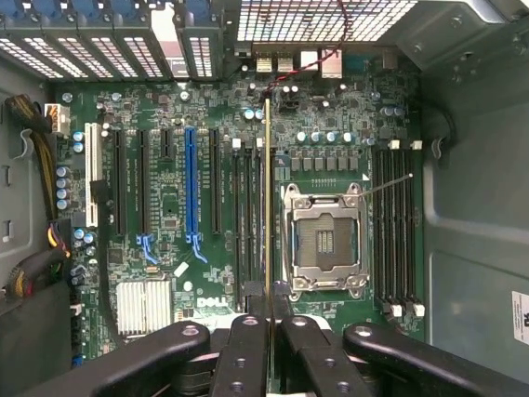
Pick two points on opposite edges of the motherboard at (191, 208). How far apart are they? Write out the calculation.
True size ≈ 31.7 cm
Edges: (61, 216), (420, 195)
Size in pixels = √((420 - 61)² + (216 - 195)²) = 360 px
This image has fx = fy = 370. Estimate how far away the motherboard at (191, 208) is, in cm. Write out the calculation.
Distance = focal length · true size / size in pixels = 370 · 31.7 / 360 = 32.6 cm
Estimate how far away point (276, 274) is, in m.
0.32
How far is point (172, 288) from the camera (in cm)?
31.7
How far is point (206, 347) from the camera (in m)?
0.10
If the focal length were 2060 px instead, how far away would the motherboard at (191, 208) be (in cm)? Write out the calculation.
Distance = focal length · true size / size in pixels = 2060 · 31.7 / 360 = 181.4 cm
